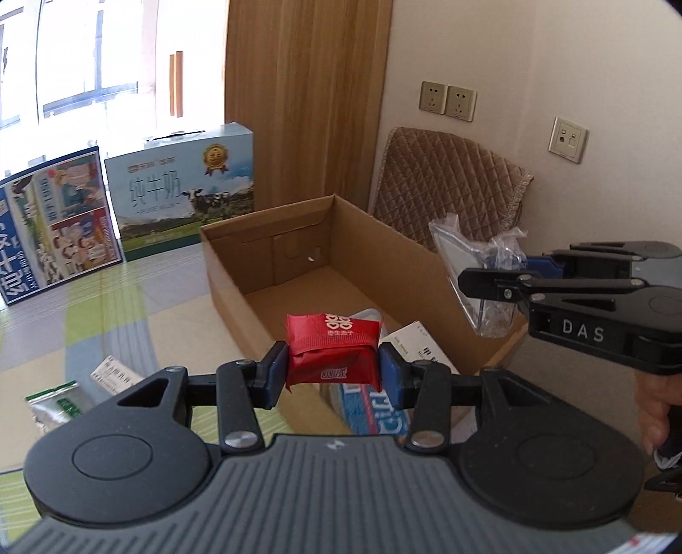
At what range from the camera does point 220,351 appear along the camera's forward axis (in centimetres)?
37.9

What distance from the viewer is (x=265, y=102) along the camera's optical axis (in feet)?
2.114

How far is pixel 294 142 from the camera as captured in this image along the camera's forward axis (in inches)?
29.89

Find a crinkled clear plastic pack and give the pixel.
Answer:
[460, 257]

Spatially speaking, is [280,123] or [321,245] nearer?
[321,245]

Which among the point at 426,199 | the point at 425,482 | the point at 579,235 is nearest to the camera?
the point at 425,482

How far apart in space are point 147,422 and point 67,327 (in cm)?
47.8

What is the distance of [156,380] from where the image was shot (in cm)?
8.3

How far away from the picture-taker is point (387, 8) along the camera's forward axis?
2.255 ft

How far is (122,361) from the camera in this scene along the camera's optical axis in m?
0.336

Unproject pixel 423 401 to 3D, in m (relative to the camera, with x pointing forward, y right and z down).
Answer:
(0.077, 0.023, 0.035)

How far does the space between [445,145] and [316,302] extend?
54.1 centimetres

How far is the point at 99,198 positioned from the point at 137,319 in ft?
0.721

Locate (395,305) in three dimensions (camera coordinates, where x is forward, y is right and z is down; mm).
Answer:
(440, 85, 49)

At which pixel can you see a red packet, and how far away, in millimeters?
(332, 345), 144 millimeters

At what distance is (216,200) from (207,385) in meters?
0.520

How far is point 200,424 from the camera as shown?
292 millimetres

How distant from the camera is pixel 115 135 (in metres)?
1.760

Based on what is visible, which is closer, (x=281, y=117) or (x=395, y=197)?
(x=281, y=117)
